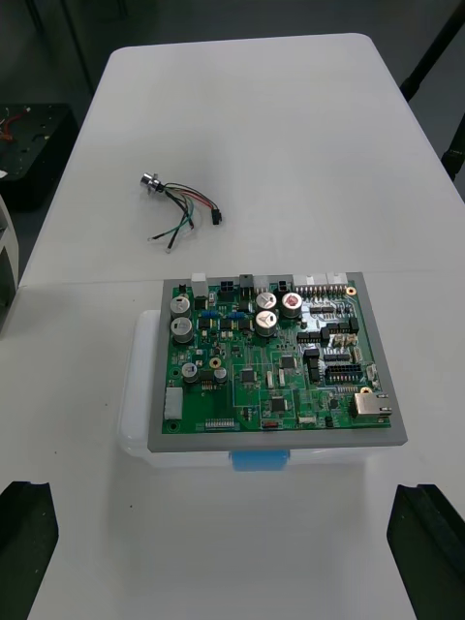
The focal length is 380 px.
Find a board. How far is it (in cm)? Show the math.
Pixel: (280, 382)
Opposite edges: (168, 358), (372, 356)
Apparent size = sqrt((372 - 168)**2 + (358 - 356)**2) = 204 px
Physical size ~ 17.0 cm
Distance = focal length * physical size / apparent size = 380 * 17.0 / 204 = 31.7 cm
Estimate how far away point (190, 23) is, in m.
3.151
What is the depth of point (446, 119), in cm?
216.4
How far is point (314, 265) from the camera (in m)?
0.565
